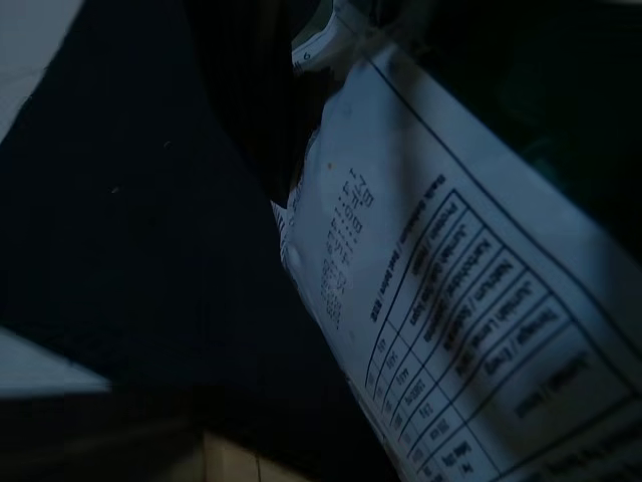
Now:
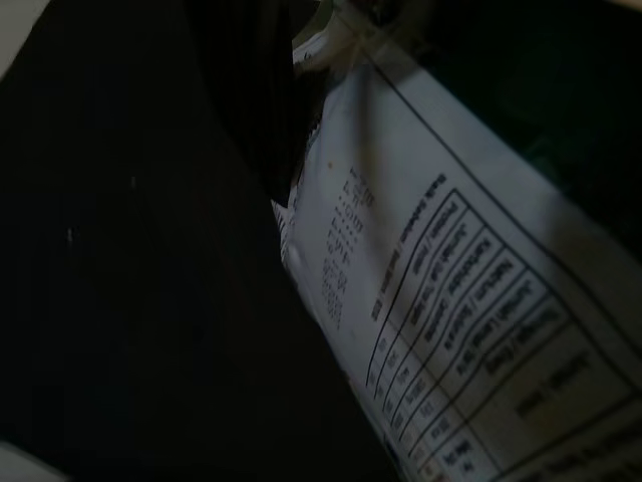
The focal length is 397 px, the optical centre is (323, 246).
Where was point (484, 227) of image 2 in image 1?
moved
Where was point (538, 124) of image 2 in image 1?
on the gripper
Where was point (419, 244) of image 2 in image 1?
moved
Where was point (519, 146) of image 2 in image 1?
on the gripper
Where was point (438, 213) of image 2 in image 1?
moved
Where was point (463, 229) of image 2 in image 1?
moved
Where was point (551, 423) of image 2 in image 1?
on the gripper
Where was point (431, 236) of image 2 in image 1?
moved
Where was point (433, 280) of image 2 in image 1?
moved
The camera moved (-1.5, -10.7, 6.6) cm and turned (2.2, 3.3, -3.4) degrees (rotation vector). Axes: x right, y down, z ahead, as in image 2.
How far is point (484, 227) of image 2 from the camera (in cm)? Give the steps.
In image 1: it moved, so can't triangulate
Depth ≈ 7.3 cm
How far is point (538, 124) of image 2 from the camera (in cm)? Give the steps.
In image 1: it moves with the camera, so can't triangulate
Depth ≈ 6.6 cm
